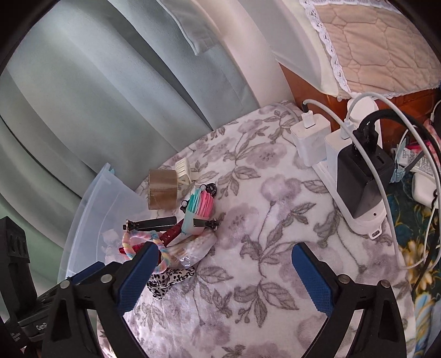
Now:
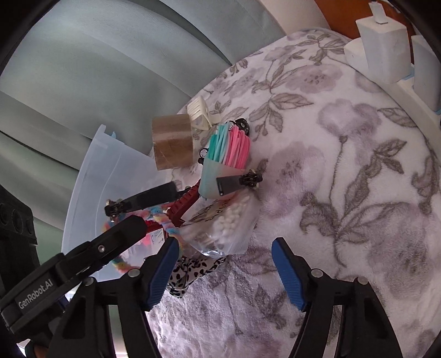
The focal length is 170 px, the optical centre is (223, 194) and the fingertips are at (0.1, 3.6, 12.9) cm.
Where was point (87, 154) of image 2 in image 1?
[92, 186]
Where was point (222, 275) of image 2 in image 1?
[191, 284]
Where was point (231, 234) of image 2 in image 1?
[195, 250]
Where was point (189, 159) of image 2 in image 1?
[172, 205]
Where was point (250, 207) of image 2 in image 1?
[210, 240]
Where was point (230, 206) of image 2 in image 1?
[198, 237]
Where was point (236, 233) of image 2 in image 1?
[199, 250]
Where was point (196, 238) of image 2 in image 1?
[178, 252]
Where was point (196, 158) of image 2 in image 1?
[178, 205]
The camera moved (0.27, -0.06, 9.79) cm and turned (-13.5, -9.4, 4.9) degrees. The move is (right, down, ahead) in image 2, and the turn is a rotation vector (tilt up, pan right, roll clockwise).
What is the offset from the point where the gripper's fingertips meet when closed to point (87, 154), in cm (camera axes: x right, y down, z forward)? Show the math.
Match in image 1: (92, 186)
Lens distortion: too large to triangulate
Depth ≈ 19.1 cm
Right of the camera ≈ -20.6 cm
Down from the camera ≈ -6.0 cm
Offset = (right, down, depth) - fingertips = (-20.6, -6.0, 19.1) - (0.1, 3.6, 12.9) = (-20.7, -9.6, 6.2) cm
If I closed now, would that point be between the fingertips? no
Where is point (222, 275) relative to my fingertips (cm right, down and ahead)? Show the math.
Match in image 1: (191, 284)
Lens distortion: too large to triangulate
Depth ≈ 15.6 cm
Right of the camera ≈ -0.1 cm
Down from the camera ≈ 8.1 cm
Offset = (right, down, depth) - fingertips = (-0.1, 8.1, 15.6) - (0.1, 3.6, 12.9) = (-0.2, 4.5, 2.7) cm
If I closed now, would that point be between the fingertips? no
